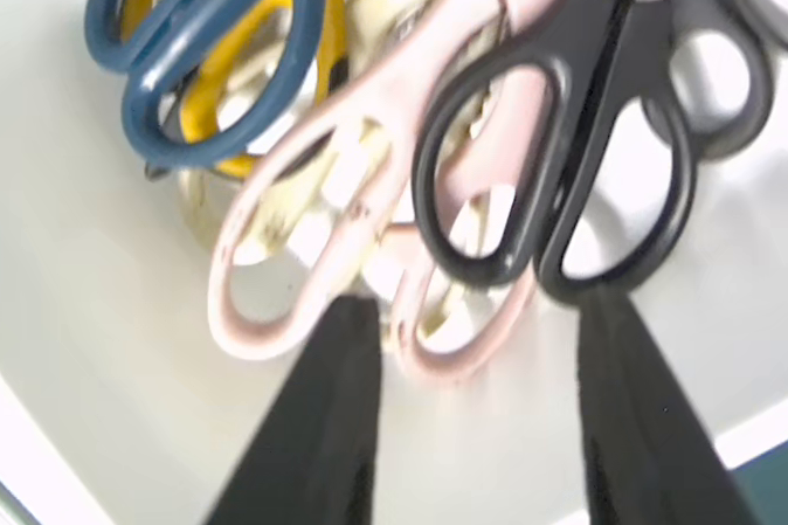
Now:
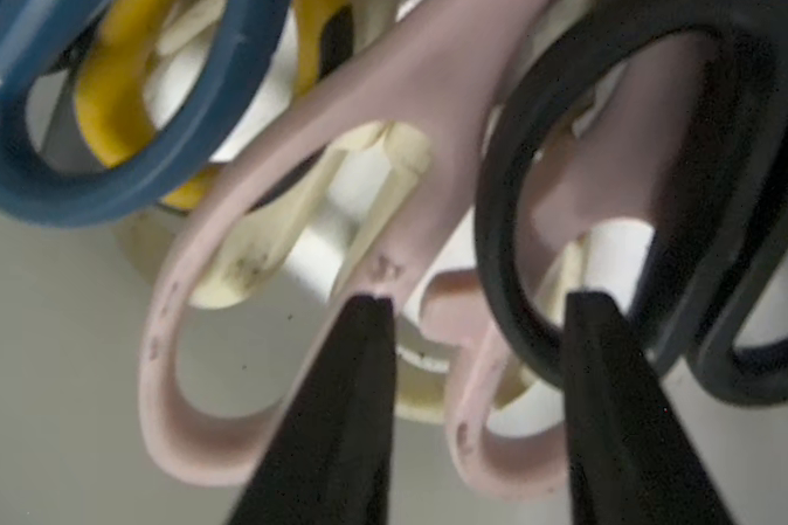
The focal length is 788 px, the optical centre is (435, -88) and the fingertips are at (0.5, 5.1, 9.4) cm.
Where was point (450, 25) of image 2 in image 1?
[404, 61]
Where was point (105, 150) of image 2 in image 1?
[194, 136]
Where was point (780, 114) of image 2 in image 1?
[573, 115]
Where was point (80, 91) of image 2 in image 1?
[183, 105]
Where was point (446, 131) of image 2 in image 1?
[398, 126]
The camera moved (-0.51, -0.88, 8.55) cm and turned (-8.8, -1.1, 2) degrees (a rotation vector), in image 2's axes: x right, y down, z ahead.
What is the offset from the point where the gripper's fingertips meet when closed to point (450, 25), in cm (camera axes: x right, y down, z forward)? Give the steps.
In image 1: (404, 61)
Lens distortion: small, but non-square pixels can throw off triangulation
Depth by eye ≈ 8.9 cm
Right of the camera = (x - centre x) · depth / focal length = (450 - 435) · 8.9 / 788 = 0.2 cm
Down from the camera = (y - centre y) · depth / focal length = (25 - (-88)) · 8.9 / 788 = 1.3 cm
From the fingertips = (right, down, depth) - fingertips = (0.2, 1.3, 8.9) - (0.5, 5.1, 9.4) = (-0.3, -3.8, -0.5) cm
Between the fingers? no
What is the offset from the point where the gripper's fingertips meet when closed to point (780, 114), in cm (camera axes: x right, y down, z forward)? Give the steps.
In image 1: (573, 115)
Lens distortion: small
Without the rotation = (573, 115) rotated by (8.8, 1.1, -2) degrees = (590, -15)
Parallax in x = 590 - 780 = -190 px
Pixels from centre = 590 - 435 = 155 px
Depth = (focal length · move right - pixels from centre · move ahead) / parallax = (788 · (-0.51) - 155 · 8.55) / (-190) = (-401.88 - 1325.25) / (-190) = -1727.13 / (-190) = 9.1 cm
Right of the camera = (x - centre x) · depth / focal length = (780 - 435) · 9.1 / 788 = 4.0 cm
Down from the camera = (y - centre y) · depth / focal length = (114 - (-88)) · 9.1 / 788 = 2.3 cm
From the fingertips = (right, down, depth) - fingertips = (4.0, 2.3, 9.1) - (0.5, 5.1, 9.4) = (3.5, -2.8, -0.3) cm
Between the fingers? no
